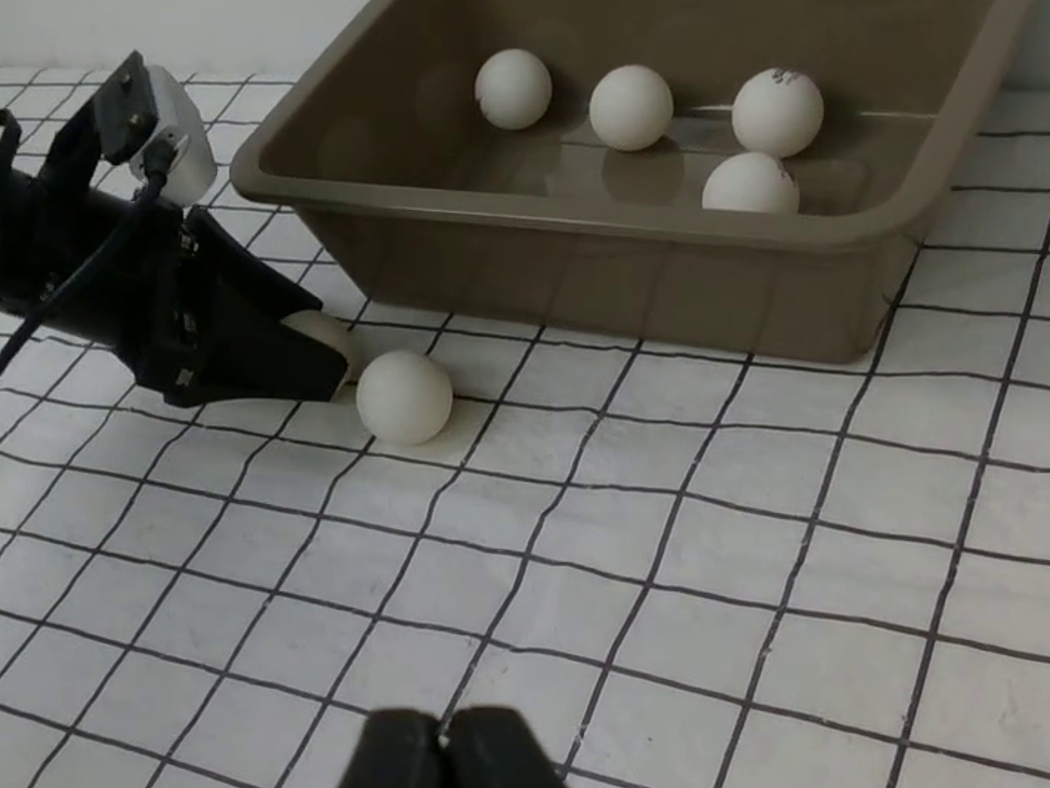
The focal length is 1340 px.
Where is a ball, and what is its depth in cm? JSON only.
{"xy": [630, 102], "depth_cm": 66.9}
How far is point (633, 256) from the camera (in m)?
0.535
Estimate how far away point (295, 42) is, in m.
0.869
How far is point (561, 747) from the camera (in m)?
0.456
